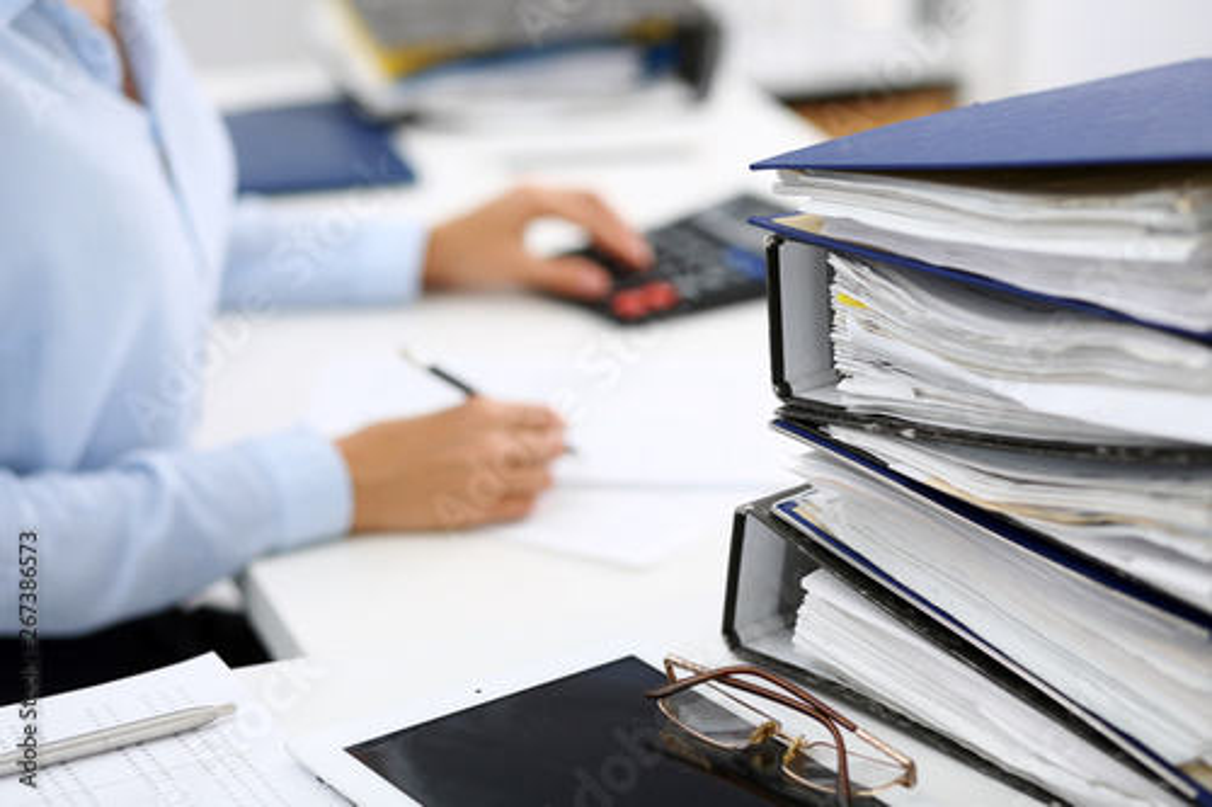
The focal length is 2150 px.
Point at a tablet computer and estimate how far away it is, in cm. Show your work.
Location: (541, 745)
Edges: (294, 745), (818, 798)
Size in the image = sqrt((818 - 294)^2 + (798 - 745)^2) = 527 px
Real size: about 21.5 cm
Depth = focal length * real size / size in the image = 2150 * 21.5 / 527 = 87.7 cm
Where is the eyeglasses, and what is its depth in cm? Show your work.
Location: (759, 728)
Edges: (665, 672), (912, 786)
Size in the image = sqrt((912 - 665)^2 + (786 - 672)^2) = 272 px
Real size: about 11.1 cm
Depth = focal length * real size / size in the image = 2150 * 11.1 / 272 = 87.7 cm
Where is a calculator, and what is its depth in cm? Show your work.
Location: (692, 265)
Edges: (592, 308), (784, 212)
Size in the image = sqrt((784 - 592)^2 + (308 - 212)^2) = 215 px
Real size: about 14.1 cm
Depth = focal length * real size / size in the image = 2150 * 14.1 / 215 = 141.0 cm
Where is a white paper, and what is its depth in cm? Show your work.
Location: (595, 413)
Edges: (323, 384), (784, 447)
Size in the image = sqrt((784 - 323)^2 + (447 - 384)^2) = 465 px
Real size: about 26.3 cm
Depth = focal length * real size / size in the image = 2150 * 26.3 / 465 = 121.6 cm
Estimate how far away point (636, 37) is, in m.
1.83
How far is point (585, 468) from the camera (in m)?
1.15
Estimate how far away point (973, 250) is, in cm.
84.0
